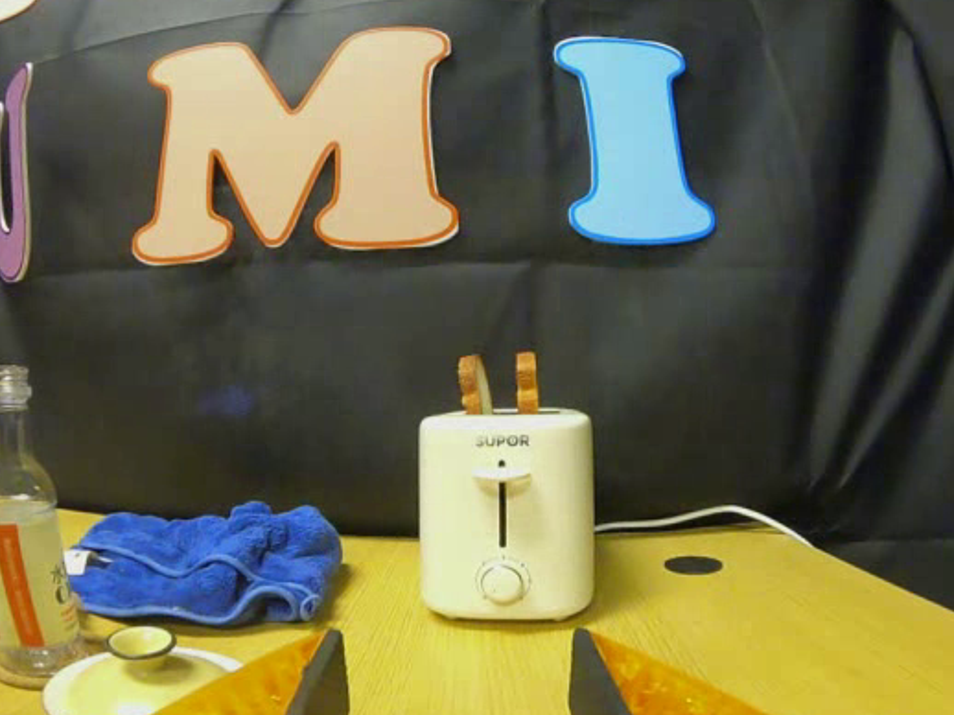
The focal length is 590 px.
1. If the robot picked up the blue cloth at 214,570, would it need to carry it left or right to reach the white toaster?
right
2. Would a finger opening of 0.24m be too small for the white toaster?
no
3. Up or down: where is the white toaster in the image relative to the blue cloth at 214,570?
up
